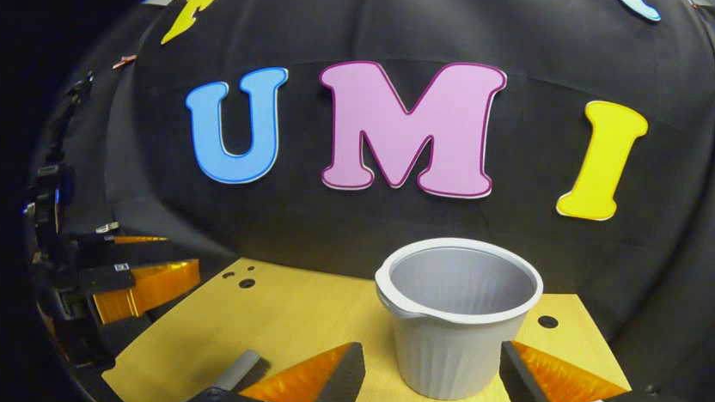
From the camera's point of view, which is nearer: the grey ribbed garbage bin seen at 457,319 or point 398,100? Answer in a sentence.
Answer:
The closer one is the grey ribbed garbage bin seen at 457,319.
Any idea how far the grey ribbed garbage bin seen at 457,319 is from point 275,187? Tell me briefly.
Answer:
approx 55.9 cm
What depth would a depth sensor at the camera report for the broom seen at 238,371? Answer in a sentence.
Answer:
The depth is 36.2 cm.
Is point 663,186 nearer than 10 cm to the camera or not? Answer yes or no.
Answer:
No
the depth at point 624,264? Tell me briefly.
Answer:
About 42.5 cm from the camera.
